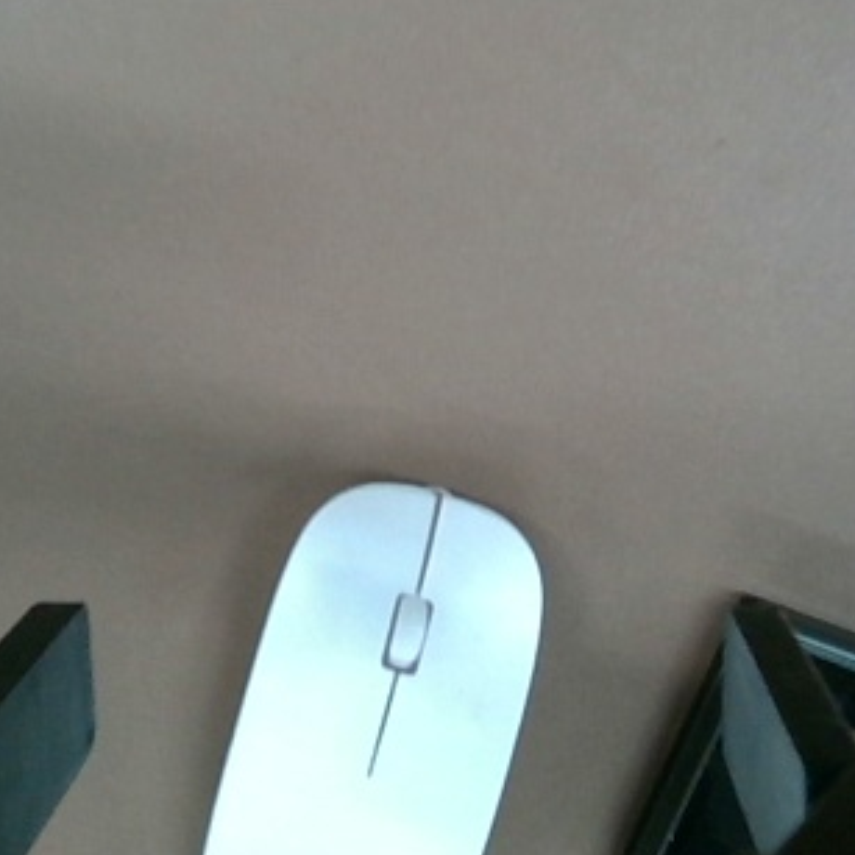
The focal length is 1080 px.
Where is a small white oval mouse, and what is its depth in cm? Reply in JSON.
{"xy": [377, 700], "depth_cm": 21.3}
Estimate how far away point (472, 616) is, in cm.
21.5
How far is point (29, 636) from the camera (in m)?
0.14
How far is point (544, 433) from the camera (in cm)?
23.5
